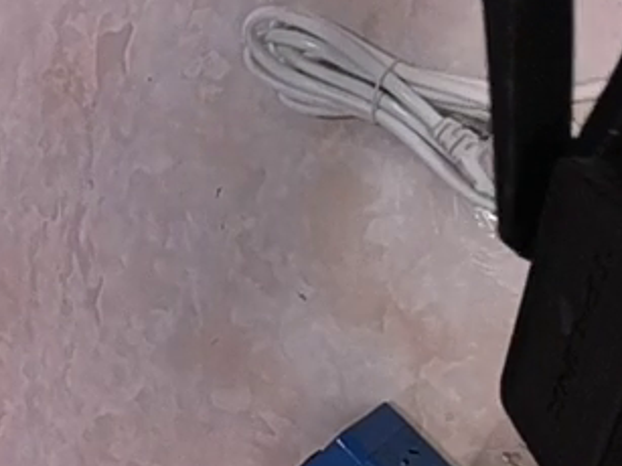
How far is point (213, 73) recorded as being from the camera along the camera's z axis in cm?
38.4

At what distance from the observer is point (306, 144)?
0.36m

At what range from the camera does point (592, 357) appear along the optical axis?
2.69 inches

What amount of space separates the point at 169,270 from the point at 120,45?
0.14m

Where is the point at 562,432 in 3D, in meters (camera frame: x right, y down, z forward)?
(0.027, 0.022, 0.073)

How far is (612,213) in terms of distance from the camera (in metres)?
0.07

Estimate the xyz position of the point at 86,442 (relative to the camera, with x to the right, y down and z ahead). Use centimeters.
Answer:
(-14.5, 13.3, 42.9)

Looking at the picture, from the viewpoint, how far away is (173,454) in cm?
39.9

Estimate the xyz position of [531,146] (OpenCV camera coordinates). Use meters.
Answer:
(0.027, -0.010, 0.083)

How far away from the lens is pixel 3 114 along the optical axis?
0.46 meters

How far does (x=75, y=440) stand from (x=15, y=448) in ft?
0.21

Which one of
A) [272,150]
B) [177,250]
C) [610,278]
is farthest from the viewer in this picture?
[177,250]

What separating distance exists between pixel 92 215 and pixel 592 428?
0.39 m

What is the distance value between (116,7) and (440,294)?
26.0 cm

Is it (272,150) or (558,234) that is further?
(272,150)

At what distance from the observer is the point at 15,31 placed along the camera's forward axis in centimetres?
45.6

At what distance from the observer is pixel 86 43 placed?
0.42 m

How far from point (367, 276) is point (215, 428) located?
12.6 centimetres

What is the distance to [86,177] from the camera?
0.42 meters

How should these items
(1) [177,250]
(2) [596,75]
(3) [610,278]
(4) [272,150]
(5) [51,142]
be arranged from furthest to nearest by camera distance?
(5) [51,142] > (1) [177,250] > (4) [272,150] > (2) [596,75] > (3) [610,278]

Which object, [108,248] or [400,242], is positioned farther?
[108,248]

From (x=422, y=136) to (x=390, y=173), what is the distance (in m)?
0.03

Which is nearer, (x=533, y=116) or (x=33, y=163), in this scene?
(x=533, y=116)
